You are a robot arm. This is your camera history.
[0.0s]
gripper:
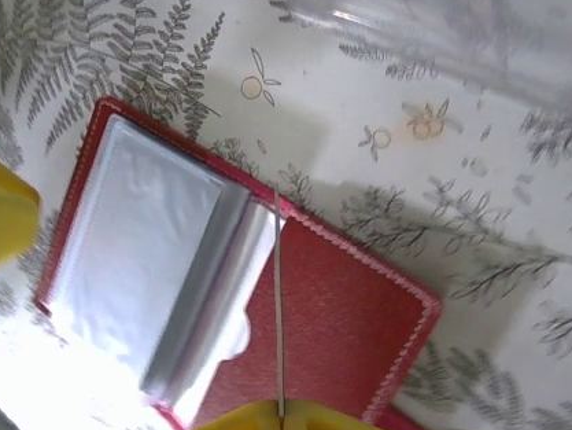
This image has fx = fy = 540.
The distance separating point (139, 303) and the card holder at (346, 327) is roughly 83 millimetres.
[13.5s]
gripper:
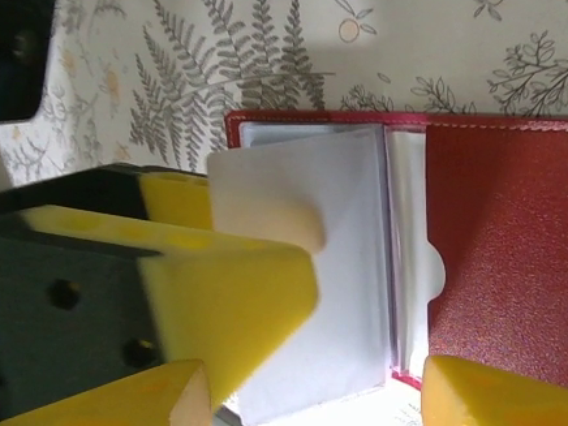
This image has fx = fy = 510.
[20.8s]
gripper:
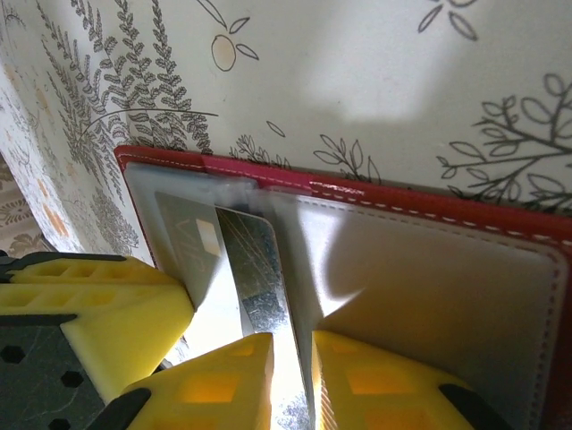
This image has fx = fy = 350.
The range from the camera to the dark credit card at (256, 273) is 97 millimetres.
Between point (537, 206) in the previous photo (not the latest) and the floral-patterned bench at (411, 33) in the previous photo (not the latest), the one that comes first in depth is point (537, 206) in the previous photo (not the latest).
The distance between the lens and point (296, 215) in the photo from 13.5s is 160 millimetres.
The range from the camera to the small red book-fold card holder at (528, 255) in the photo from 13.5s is 141 millimetres.
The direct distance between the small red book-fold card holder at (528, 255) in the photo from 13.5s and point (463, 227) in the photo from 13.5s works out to 21 millimetres.
